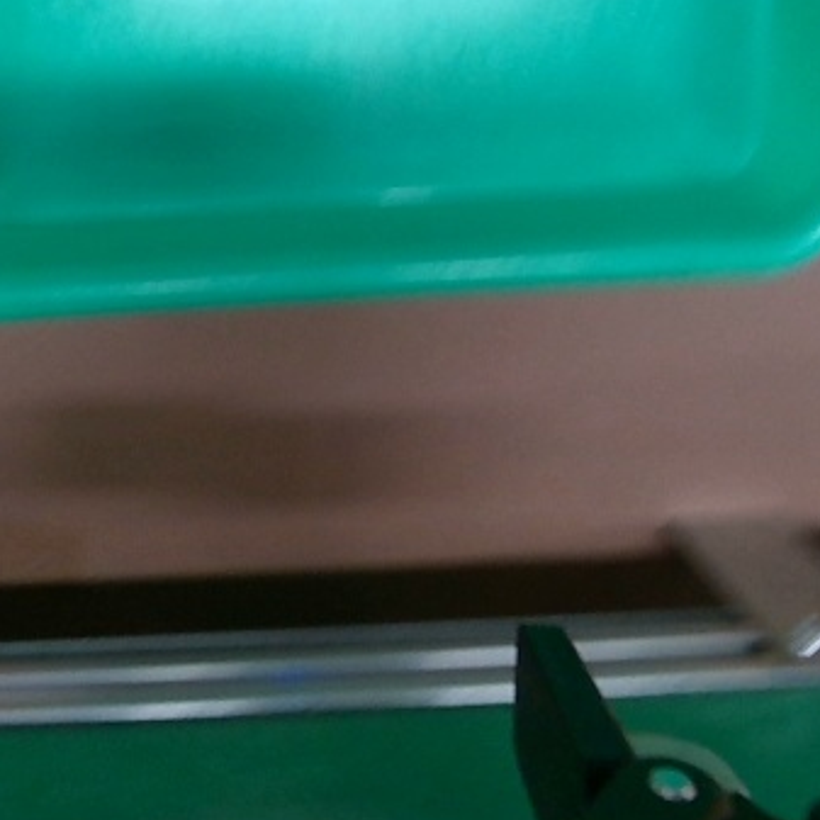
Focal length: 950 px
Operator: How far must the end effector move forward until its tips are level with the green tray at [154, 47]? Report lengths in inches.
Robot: 3.4 inches
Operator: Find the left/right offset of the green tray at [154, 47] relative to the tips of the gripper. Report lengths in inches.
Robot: 1.1 inches to the left
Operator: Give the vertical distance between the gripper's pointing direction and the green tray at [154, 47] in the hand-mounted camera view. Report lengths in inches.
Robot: 4.5 inches up
